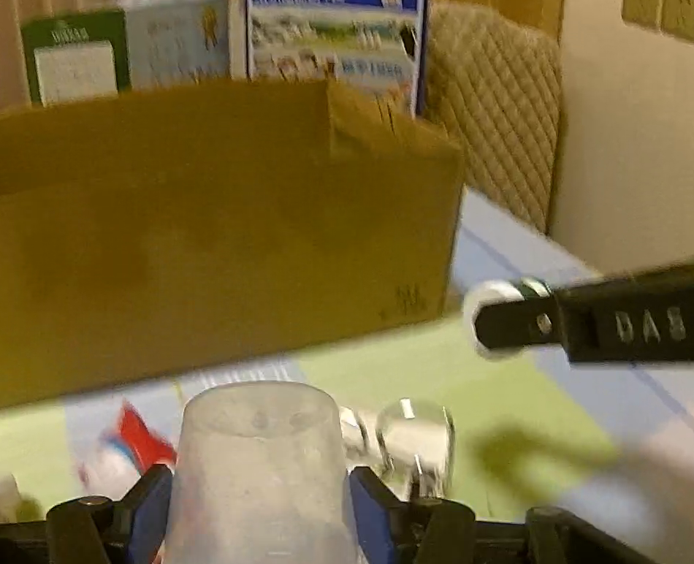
the spot at pixel [70, 310] depth (from camera) ... 25.7 cm
sensor-to-spot at pixel [416, 408] distance ... 30.8 cm
the spot at pixel [661, 189] depth value ... 83.0 cm
the spot at pixel [464, 435] / the spot at pixel [661, 189] distance ... 76.7 cm
the spot at pixel [60, 434] camera depth ... 26.3 cm
Distance (the spot at pixel [513, 457], the spot at pixel [60, 434]) ... 25.3 cm
